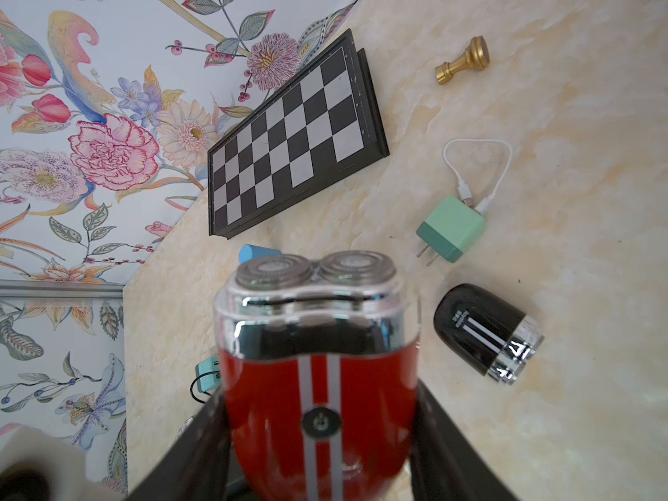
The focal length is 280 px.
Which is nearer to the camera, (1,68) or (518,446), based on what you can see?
(518,446)

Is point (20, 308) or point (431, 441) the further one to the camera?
point (20, 308)

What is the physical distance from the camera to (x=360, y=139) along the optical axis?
31.9 cm

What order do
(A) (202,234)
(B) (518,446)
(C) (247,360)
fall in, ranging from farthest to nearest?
(A) (202,234) > (B) (518,446) > (C) (247,360)

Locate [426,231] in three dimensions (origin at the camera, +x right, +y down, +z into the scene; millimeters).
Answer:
(88, -18, 275)

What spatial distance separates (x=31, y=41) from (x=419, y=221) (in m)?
0.504

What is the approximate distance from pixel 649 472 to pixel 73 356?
0.938 meters

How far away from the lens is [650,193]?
8.41 inches

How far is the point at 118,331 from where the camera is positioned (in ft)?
2.400

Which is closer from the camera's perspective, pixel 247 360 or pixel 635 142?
pixel 247 360

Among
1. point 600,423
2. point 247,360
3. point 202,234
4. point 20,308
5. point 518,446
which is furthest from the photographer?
point 20,308

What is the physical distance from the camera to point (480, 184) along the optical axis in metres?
0.278

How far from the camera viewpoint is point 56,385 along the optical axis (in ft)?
1.943

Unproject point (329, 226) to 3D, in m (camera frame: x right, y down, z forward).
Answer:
(-0.007, -0.030, 0.374)

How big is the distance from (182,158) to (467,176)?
497 millimetres

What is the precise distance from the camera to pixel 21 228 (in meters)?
0.501

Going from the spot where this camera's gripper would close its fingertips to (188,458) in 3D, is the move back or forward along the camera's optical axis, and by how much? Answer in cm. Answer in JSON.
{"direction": "back", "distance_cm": 3.0}

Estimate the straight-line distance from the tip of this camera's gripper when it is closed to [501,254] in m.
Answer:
0.229

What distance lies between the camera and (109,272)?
2.282 ft

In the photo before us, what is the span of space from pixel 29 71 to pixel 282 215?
366 millimetres

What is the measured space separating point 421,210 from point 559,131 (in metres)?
0.128

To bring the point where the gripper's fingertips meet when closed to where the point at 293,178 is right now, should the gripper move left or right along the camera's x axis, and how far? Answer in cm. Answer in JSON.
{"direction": "left", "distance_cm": 5.0}

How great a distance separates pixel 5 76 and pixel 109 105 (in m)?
0.107

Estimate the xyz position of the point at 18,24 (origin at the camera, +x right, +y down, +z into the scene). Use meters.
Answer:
(-0.367, -0.245, 0.295)

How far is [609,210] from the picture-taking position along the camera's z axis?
224mm

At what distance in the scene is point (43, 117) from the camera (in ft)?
1.236

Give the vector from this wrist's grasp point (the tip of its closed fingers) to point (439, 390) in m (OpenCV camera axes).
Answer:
(0.103, 0.075, 0.177)
